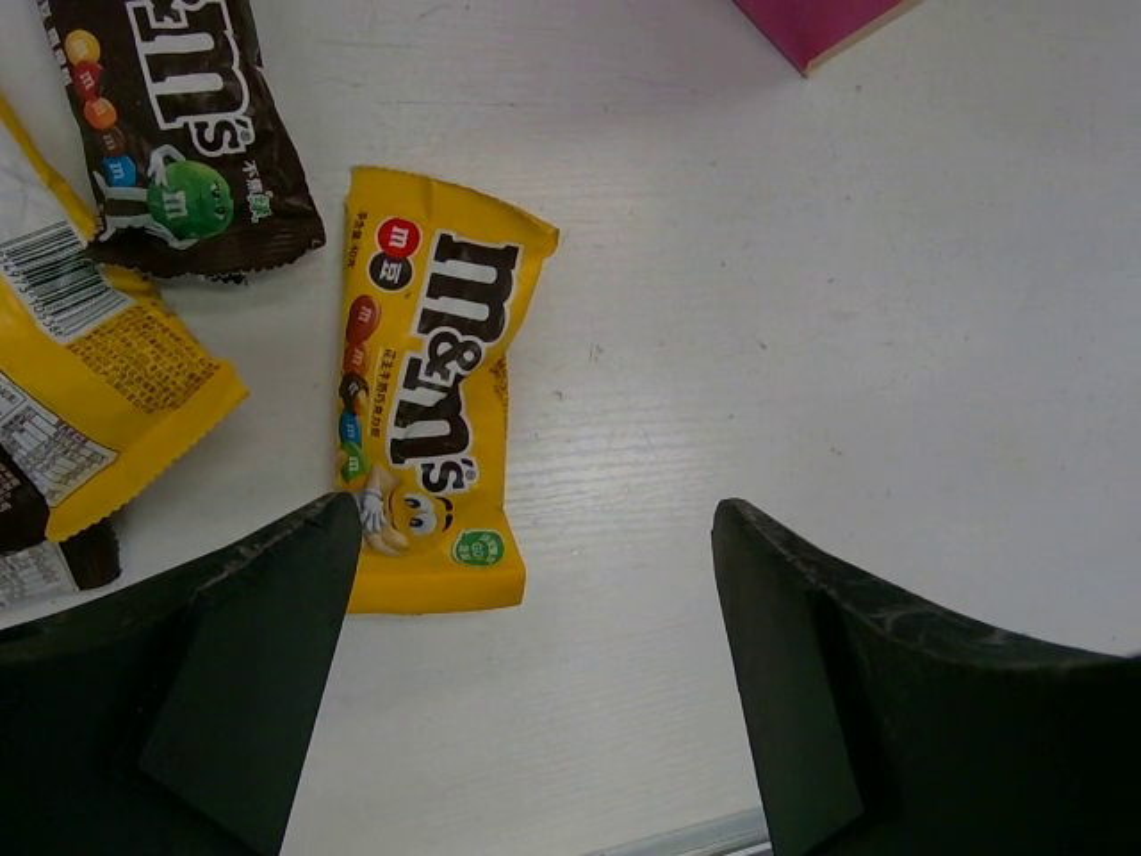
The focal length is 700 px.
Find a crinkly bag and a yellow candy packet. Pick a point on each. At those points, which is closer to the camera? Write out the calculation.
Crinkly bag: pixel (197, 170), depth ~ 17.9 cm
Yellow candy packet: pixel (446, 259), depth ~ 20.8 cm
Compare the depths: 17.9 < 20.8
Answer: crinkly bag
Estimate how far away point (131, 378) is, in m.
0.18
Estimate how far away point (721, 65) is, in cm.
23.8
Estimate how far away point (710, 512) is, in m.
0.27
